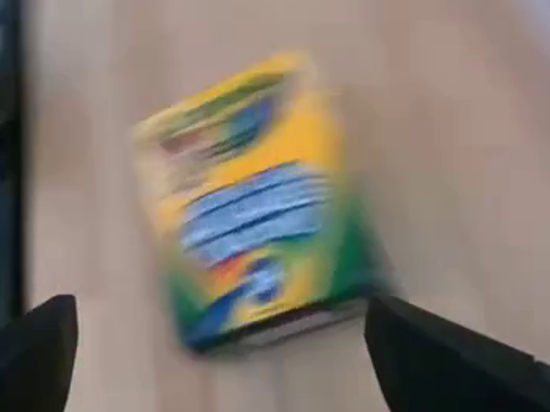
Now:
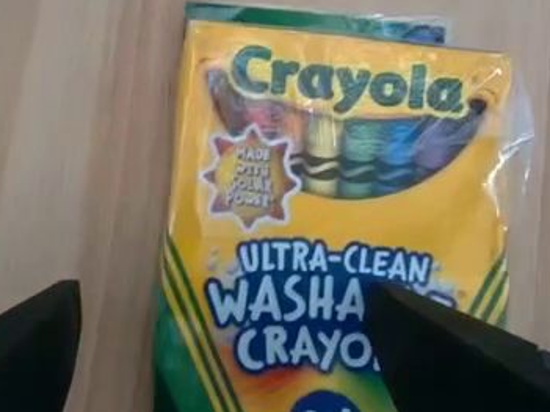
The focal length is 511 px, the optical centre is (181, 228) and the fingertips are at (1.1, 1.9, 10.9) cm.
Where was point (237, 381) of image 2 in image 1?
[203, 276]
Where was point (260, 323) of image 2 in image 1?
[210, 239]
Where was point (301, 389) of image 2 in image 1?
[245, 264]
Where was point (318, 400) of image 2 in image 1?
[258, 265]
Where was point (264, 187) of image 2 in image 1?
[196, 170]
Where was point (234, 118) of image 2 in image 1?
[174, 147]
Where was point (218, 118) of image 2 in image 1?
[166, 151]
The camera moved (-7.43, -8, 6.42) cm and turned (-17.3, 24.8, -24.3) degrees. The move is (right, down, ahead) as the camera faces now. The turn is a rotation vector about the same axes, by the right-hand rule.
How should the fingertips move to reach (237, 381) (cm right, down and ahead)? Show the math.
Same point in image 1: (203, 276)
Lens distortion: small
With the camera's turn undone = (203, 276) rotated by (17.3, -24.8, 24.3) degrees = (-15, 74)
Parallax in y = 74 − 381 = -307 px
Pixels from centre = 74 − 228 = -154 px
Depth = (focal length × move down − pixels from centre × move ahead) / parallax = (511 × (-8) − (-154) × 6.42) / (-307) = (-4088 − (-988.68)) / (-307) = -3099.32 / (-307) = 10.1 cm
Right of the camera = (x − centre x) × depth / focal length = (237 − 181) × 10.1 / 511 = 1.1 cm
Down from the camera = (y − centre y) × depth / focal length = (381 − 228) × 10.1 / 511 = 3.0 cm
From the fingertips = (right, down, depth) − fingertips = (1.1, 3.0, 10.1) − (1.1, 1.9, 10.9) = (0.0, 1.1, -0.8) cm
Would the fingertips close on that exact spot? yes
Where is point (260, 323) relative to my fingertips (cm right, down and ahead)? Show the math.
Same point in image 1: (210, 239)
Lens distortion: small
With the camera's turn undone = (210, 239) rotated by (17.3, -24.8, 24.3) degrees = (9, 40)
Parallax in y = 40 − 323 = -283 px
Pixels from centre = 40 − 228 = -188 px
Depth = (focal length × move down − pixels from centre × move ahead) / parallax = (511 × (-8) − (-188) × 6.42) / (-283) = (-4088 − (-1206.96)) / (-283) = -2881.04 / (-283) = 10.2 cm
Right of the camera = (x − centre x) × depth / focal length = (260 − 181) × 10.2 / 511 = 1.6 cm
Down from the camera = (y − centre y) × depth / focal length = (323 − 228) × 10.2 / 511 = 1.9 cm
From the fingertips = (right, down, depth) − fingertips = (1.6, 1.9, 10.2) − (1.1, 1.9, 10.9) = (0.5, 0.0, -0.7) cm
Would the fingertips close on that exact spot? yes
